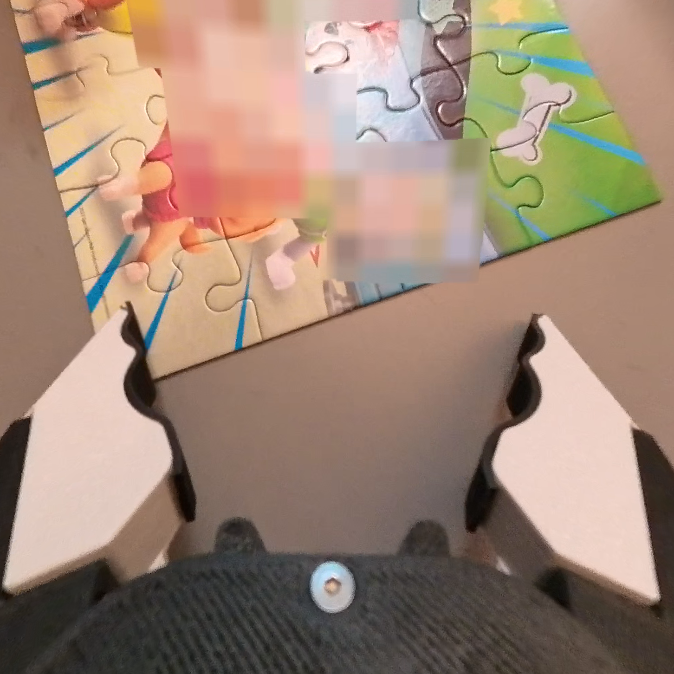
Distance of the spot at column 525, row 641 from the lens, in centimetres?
The spot at column 525, row 641 sits about 5 cm away.

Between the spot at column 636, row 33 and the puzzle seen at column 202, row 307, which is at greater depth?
I think the spot at column 636, row 33.

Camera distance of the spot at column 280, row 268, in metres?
0.15 m from the camera.

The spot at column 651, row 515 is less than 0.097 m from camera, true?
yep

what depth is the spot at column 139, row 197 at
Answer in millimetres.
151 mm or so.

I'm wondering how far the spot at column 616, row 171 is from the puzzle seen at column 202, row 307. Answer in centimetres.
That's roughly 18 cm.

